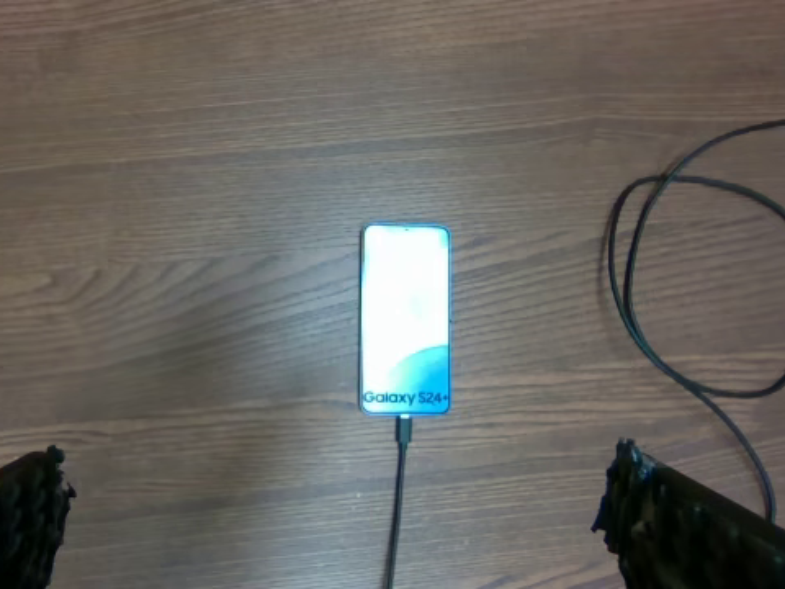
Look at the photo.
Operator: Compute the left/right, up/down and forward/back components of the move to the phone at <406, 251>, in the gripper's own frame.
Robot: right: 2.9 in; down: 3.6 in; forward: 13.8 in
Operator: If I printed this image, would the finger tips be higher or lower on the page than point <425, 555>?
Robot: higher
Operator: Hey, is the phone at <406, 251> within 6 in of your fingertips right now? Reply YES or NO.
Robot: NO
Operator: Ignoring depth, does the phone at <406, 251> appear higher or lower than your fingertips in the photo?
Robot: higher
